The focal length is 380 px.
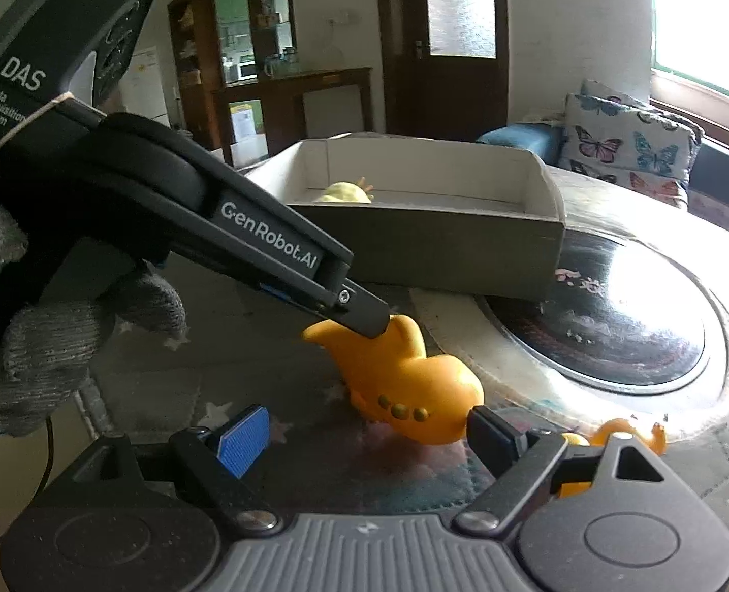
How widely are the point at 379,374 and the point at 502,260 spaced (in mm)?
139

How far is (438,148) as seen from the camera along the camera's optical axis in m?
0.400

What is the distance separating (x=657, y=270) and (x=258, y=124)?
13.987ft

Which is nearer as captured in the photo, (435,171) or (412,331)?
(412,331)

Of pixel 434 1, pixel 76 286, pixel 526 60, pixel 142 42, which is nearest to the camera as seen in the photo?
pixel 76 286

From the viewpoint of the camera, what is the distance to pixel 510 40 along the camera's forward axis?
1621 millimetres

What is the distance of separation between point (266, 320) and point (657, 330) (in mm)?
319

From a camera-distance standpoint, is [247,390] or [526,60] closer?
[247,390]

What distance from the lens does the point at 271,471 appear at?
0.588 ft

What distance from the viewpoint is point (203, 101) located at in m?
3.614

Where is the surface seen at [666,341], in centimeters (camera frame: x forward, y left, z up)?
(22.8, -24.2, -3.2)

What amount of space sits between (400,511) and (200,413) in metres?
0.136

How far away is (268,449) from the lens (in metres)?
0.191

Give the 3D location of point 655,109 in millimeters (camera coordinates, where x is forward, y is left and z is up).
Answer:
(1192, -1338, 901)

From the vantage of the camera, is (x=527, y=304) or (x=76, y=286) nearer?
(x=76, y=286)

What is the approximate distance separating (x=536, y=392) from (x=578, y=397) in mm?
29

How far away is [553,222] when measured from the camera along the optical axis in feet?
0.740

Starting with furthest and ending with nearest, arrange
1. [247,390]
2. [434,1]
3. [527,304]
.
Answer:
[434,1], [527,304], [247,390]

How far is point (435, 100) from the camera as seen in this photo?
231.2 cm

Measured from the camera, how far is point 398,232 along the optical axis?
0.260 m

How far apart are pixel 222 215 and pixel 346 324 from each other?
0.080 m

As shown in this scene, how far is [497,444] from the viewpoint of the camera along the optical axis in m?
0.100

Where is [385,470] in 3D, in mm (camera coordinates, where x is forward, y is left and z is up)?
(177, -11, -89)
